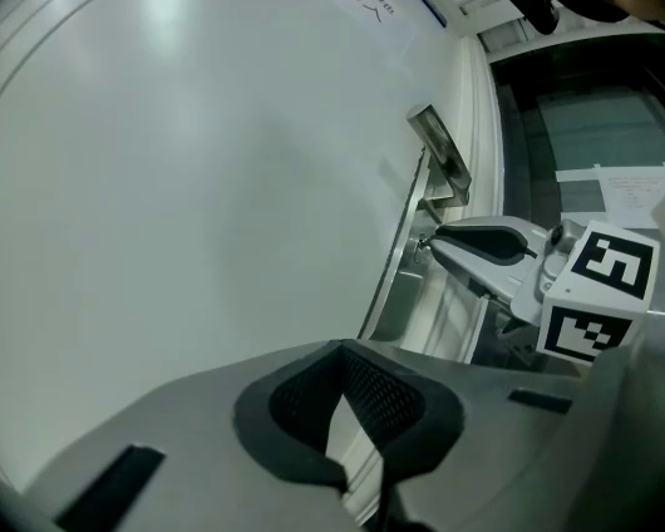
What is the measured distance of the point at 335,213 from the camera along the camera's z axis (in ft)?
0.55

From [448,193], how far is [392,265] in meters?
0.11

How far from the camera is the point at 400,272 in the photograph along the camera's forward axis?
0.21 m

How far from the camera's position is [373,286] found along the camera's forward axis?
0.659 feet

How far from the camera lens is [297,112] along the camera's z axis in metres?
0.13

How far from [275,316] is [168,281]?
0.08 metres

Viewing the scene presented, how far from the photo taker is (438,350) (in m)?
0.23

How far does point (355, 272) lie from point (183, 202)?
15.5cm

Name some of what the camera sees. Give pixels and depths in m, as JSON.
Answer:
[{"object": "bare white door", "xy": [191, 180], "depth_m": 0.105}]

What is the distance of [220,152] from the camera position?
11.1 cm

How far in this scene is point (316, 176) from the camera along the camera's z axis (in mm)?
152

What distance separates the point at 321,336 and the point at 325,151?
6.77 inches

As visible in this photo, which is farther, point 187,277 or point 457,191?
point 457,191

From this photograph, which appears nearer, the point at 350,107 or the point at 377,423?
the point at 377,423

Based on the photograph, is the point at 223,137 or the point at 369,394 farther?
the point at 223,137

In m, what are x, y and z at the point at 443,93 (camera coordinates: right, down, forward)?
(0.220, -0.341, 0.252)

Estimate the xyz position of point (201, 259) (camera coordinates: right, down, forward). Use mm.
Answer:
(-91, -3, 117)

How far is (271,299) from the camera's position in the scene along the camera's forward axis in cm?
14.7
